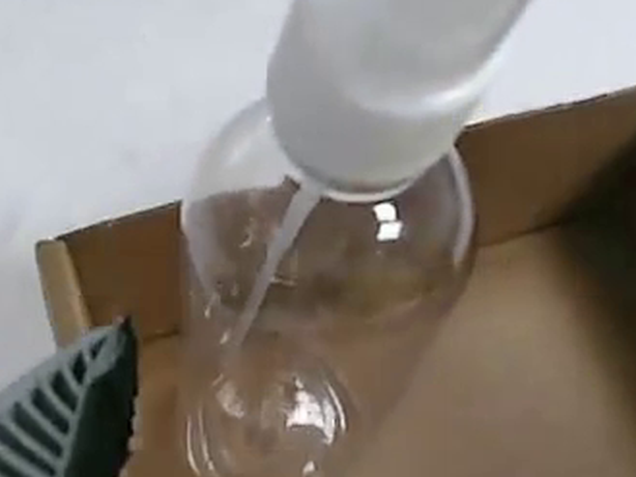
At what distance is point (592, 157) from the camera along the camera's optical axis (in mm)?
221

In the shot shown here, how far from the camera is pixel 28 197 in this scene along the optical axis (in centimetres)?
21.9

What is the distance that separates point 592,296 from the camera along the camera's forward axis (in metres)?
0.235

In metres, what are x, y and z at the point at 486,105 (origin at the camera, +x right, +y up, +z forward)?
(0.049, 0.039, 0.263)

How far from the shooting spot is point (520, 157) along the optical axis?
209mm

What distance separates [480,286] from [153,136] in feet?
0.313

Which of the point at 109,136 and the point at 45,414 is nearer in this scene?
the point at 45,414

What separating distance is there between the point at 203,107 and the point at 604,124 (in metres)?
0.105

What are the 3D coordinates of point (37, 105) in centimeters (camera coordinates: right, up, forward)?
(-7.8, 3.7, 23.6)

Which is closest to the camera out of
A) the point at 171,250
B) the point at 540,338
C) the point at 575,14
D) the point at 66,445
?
the point at 66,445

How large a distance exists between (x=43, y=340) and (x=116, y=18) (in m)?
0.110

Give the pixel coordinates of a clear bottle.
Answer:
[331,288]

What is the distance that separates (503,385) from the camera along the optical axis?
0.219 metres

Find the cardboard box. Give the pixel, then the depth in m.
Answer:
(573, 425), 0.217 m

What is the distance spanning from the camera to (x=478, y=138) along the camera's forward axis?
19.5cm

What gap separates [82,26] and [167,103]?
0.041 m

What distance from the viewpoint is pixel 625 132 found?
0.217 meters

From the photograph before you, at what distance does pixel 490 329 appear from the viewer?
227mm
